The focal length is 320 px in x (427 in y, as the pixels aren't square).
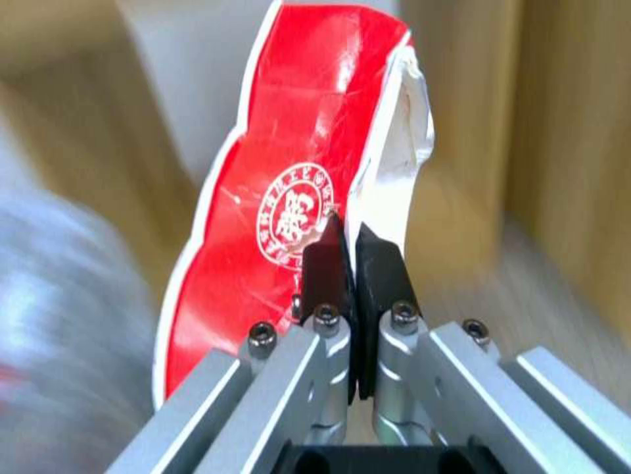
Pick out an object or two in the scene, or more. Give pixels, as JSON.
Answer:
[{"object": "flattened red cup", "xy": [283, 218]}]

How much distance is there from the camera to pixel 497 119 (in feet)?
1.396

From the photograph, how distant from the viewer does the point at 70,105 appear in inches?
17.19

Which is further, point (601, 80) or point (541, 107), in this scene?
point (541, 107)

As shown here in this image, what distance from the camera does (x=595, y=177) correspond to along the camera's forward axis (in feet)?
1.326

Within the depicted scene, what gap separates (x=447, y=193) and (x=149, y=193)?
1.782 feet

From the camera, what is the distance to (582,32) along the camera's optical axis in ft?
1.241

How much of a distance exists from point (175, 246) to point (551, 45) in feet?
2.224

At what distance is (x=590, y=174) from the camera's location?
1.344 ft

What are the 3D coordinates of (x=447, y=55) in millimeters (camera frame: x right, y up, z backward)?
(213, 222, -514)

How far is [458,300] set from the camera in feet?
1.681

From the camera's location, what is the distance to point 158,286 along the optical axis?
561mm

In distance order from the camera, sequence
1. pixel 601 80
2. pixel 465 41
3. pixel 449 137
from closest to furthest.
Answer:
pixel 601 80 → pixel 465 41 → pixel 449 137

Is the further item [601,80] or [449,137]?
[449,137]

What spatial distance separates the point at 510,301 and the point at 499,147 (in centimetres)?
17.9

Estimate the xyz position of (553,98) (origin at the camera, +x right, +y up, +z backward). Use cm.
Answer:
(33.1, 14.6, -44.1)

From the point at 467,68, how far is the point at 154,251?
0.574 metres

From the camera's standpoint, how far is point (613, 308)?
42.0 centimetres
